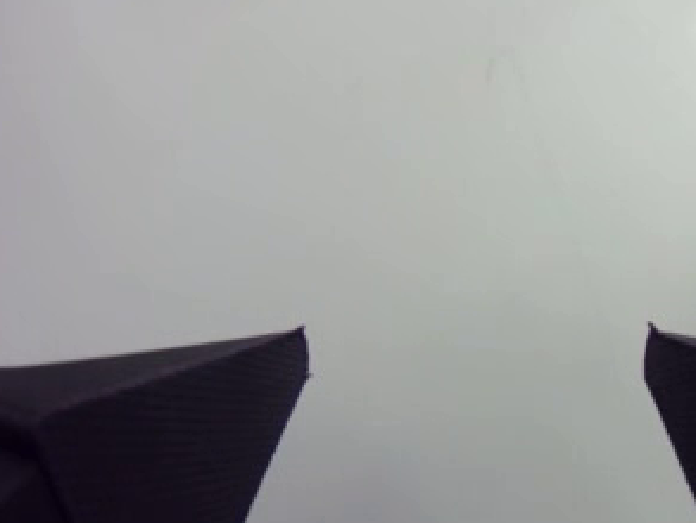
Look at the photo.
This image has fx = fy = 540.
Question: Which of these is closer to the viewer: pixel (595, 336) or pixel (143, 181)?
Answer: pixel (595, 336)

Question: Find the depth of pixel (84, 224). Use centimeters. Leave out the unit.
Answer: 28.4

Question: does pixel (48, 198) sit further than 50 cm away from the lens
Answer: no

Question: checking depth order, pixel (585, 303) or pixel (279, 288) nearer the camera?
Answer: pixel (585, 303)

